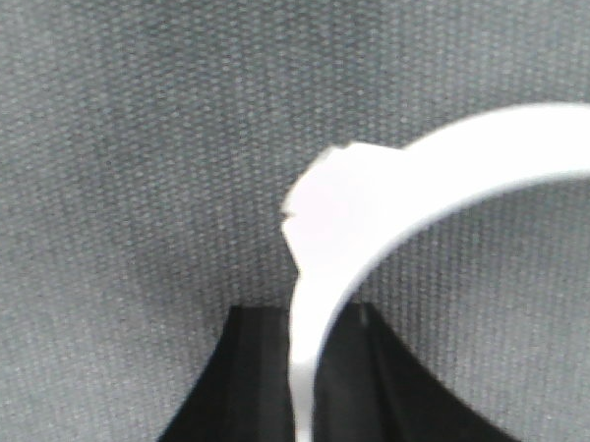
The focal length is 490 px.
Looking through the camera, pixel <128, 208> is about 12.7 cm away.
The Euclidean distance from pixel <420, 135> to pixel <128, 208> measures 7.7 cm.
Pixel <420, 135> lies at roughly 11.8 cm from the camera.
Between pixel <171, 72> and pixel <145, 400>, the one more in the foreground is pixel <171, 72>.
